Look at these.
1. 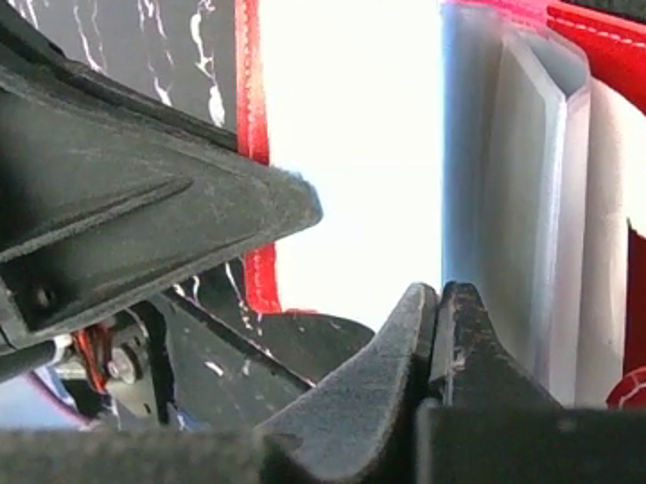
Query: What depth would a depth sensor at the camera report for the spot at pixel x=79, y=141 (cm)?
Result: 20.6 centimeters
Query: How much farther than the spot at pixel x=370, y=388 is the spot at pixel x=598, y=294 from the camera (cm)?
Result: 5.6 centimeters
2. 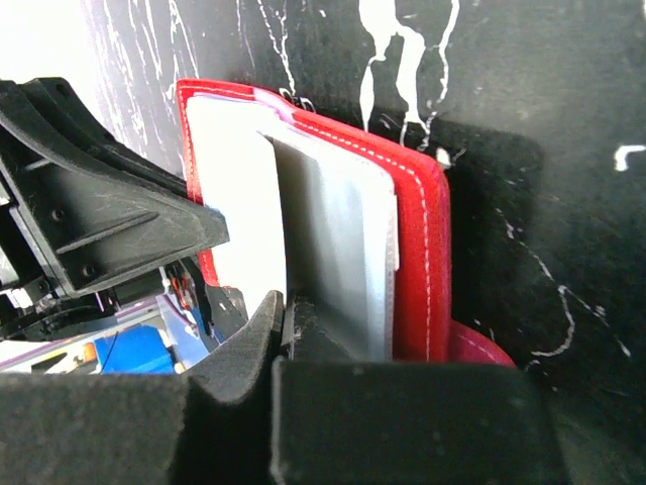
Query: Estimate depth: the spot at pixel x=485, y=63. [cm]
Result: 7.8 centimeters
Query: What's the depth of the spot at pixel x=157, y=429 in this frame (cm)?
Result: 3.1 centimeters
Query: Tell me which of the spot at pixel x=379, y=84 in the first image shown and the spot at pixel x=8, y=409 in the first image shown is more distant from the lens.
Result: the spot at pixel x=8, y=409 in the first image shown
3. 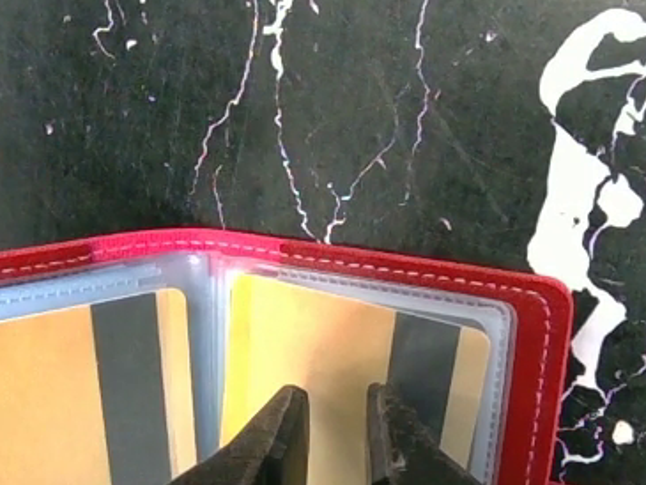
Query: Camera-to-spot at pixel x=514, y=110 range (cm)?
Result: 13.4 centimeters
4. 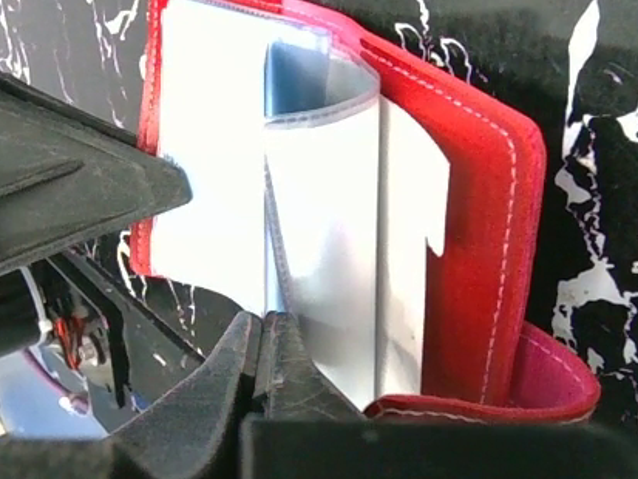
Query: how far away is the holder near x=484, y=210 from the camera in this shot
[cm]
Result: 14.0 centimeters
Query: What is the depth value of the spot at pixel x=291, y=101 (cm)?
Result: 16.6 centimeters
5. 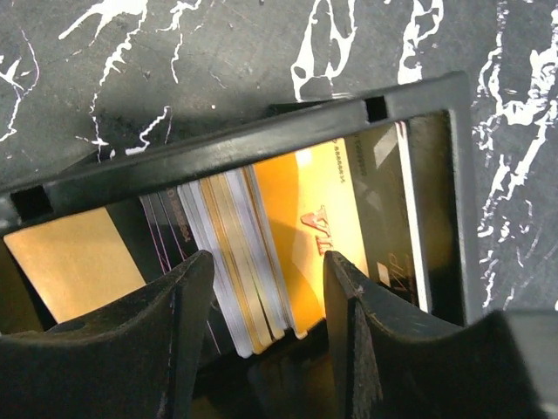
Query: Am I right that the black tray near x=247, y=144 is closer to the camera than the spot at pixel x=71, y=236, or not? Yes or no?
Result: yes
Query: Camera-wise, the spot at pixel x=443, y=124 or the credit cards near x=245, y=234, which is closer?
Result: the spot at pixel x=443, y=124
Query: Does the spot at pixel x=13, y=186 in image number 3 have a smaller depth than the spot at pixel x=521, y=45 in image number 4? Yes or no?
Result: no
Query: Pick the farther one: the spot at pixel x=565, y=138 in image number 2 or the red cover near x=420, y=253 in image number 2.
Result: the red cover near x=420, y=253 in image number 2
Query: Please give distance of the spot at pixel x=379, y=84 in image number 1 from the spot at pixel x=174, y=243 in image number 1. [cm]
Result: 7.2 centimeters
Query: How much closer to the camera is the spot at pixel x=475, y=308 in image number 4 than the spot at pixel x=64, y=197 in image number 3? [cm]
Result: 3.2 centimeters
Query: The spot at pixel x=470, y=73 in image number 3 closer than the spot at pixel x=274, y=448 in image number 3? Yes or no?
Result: no
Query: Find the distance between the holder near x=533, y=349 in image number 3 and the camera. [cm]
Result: 13.7 centimeters
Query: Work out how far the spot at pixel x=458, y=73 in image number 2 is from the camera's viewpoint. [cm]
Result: 8.3 centimeters
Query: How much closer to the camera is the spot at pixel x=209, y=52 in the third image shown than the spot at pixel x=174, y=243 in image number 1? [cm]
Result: 6.1 centimeters
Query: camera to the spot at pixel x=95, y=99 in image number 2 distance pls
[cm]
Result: 55.6 centimeters
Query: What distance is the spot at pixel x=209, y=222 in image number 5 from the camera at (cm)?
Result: 15.2 centimeters
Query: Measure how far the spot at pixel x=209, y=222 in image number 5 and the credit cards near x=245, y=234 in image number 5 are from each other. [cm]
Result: 1.6 centimeters
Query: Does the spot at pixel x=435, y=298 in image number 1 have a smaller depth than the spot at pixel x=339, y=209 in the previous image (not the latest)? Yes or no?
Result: yes
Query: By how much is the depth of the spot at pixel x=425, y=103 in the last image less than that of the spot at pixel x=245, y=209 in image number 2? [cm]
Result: 6.6 centimeters
